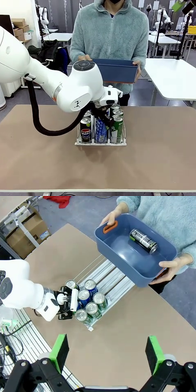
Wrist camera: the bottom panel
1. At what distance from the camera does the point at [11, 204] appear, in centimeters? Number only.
128.5
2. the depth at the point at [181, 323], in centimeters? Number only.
65.6
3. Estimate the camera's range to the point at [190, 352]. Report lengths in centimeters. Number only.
60.1
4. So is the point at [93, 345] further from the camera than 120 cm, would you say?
no
